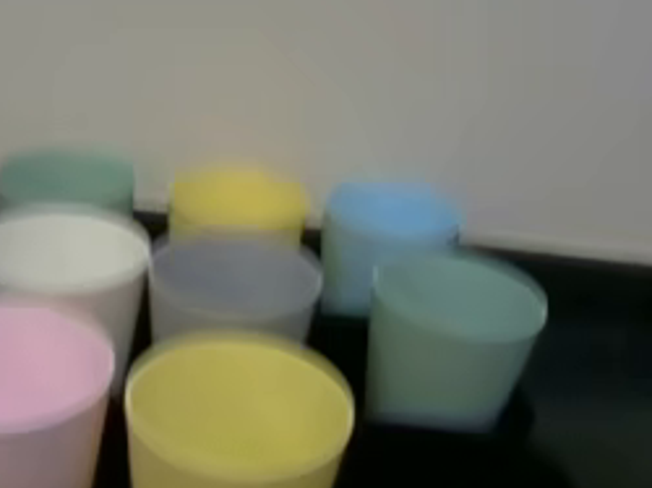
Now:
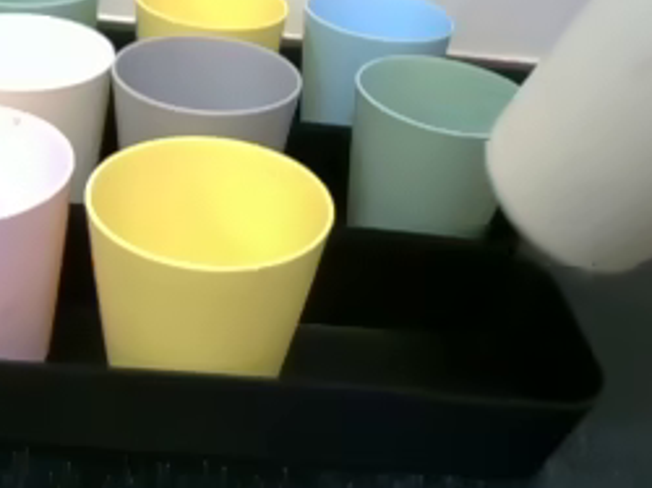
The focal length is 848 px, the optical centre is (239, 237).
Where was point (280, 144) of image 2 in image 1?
[302, 336]
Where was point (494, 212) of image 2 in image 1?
[505, 405]
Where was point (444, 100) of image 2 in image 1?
[455, 296]
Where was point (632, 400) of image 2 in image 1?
out of view
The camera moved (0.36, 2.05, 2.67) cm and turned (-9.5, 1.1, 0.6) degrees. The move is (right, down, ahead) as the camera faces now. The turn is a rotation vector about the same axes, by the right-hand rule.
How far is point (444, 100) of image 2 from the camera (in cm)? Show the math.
Same point in image 1: (455, 296)
Lens distortion: small
With the camera's turn undone = (455, 296) rotated by (9.5, -1.1, -0.6) degrees = (438, 153)
Disparity in y = 153 - 100 = 53 px
Pixels from centre = 153 - 237 = -84 px
Depth = (focal length * move down - pixels from centre * move ahead) / disparity = (848 * 2.05 - (-84) * 2.67) / 53 = (1738.4 - (-224.28)) / 53 = 1962.68 / 53 = 37.0 cm
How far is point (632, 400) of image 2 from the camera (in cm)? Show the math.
Same point in image 1: out of view, so can't triangulate
Depth ≈ 32.9 cm
